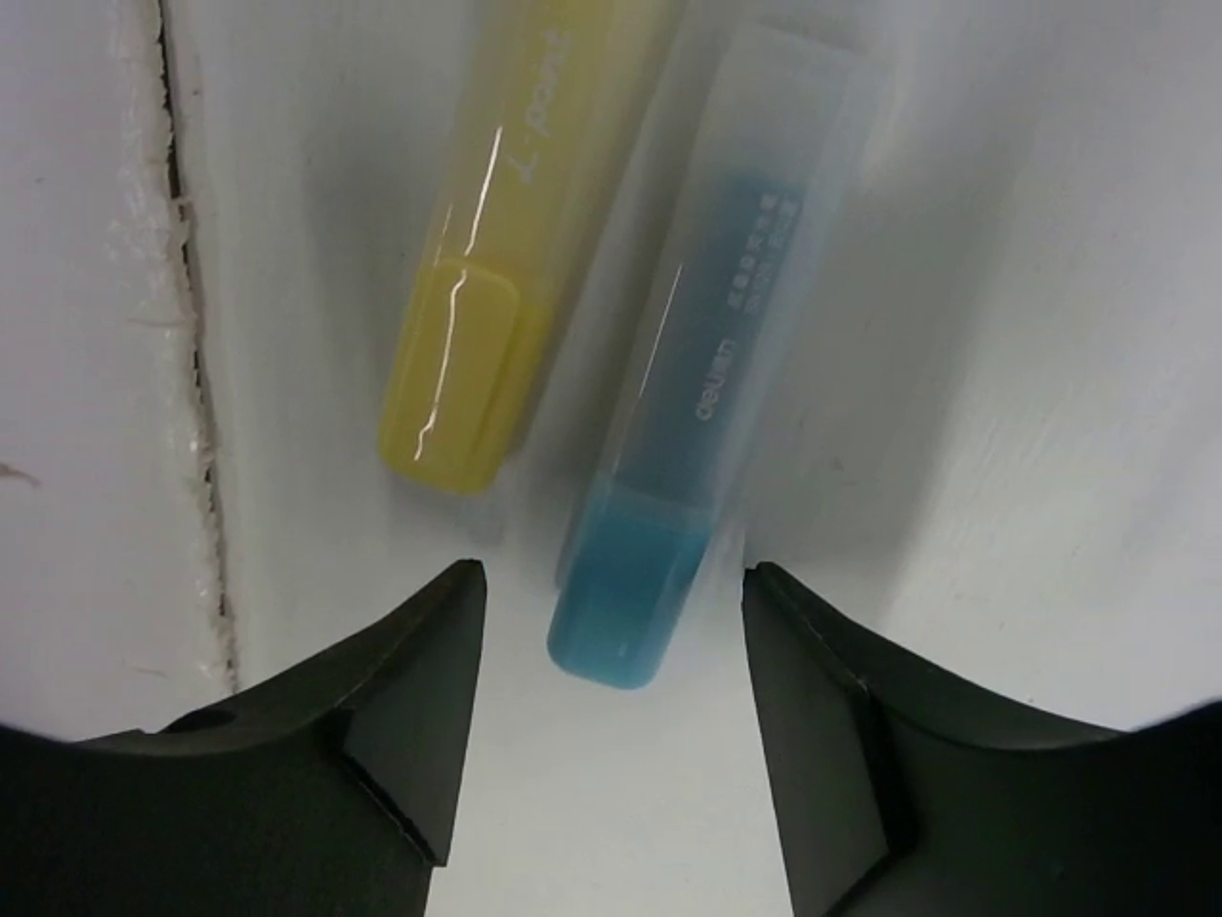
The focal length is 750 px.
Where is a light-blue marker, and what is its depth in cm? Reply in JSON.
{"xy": [795, 90], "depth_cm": 10.8}
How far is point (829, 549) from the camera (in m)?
0.146
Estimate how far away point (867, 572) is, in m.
0.148
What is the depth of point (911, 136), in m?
0.111
